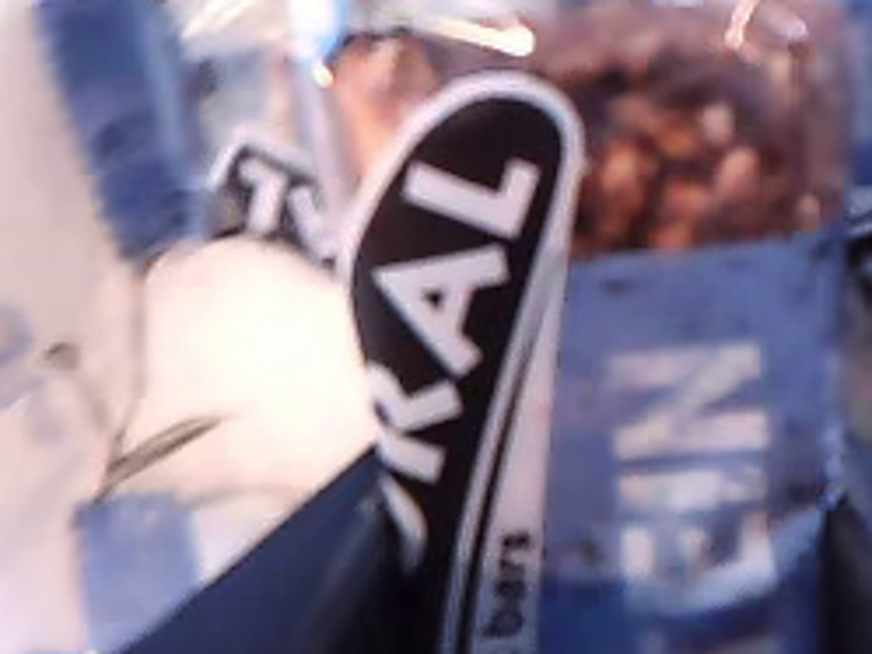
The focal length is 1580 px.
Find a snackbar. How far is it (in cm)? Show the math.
Location: (628, 438)
Opposite edges: (367, 353), (843, 292)
Size in pixels = sqrt((843 - 367)^2 + (353 - 292)^2) = 480 px
Actual size ≈ 3.3 cm
Depth = focal length * actual size / size in pixels = 1580 * 3.3 / 480 = 10.9 cm
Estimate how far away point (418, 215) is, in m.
0.105
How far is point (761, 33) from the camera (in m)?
0.104
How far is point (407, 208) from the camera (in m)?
0.105
